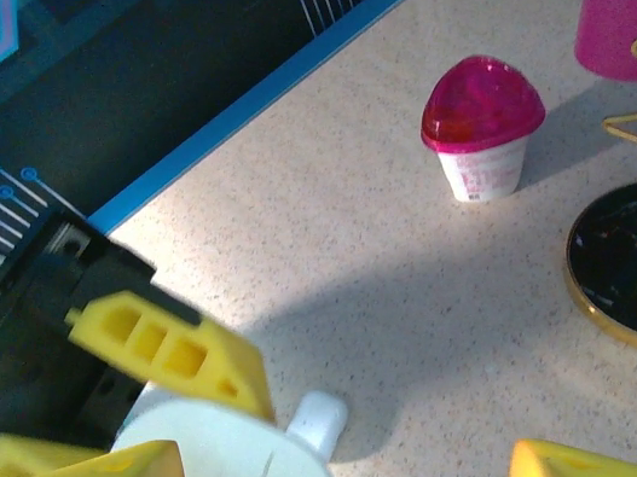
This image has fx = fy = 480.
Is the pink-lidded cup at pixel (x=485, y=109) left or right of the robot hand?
Right.
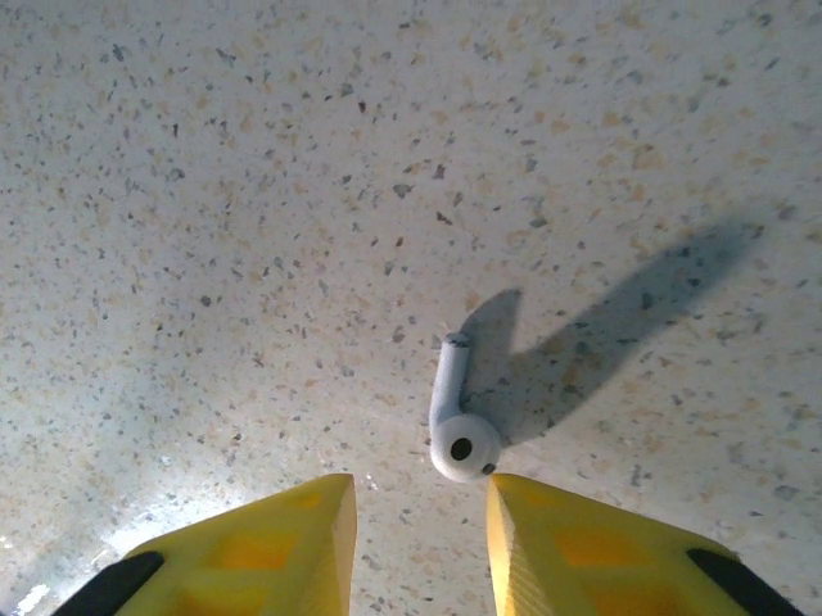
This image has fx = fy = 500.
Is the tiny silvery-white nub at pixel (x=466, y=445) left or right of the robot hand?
Right.
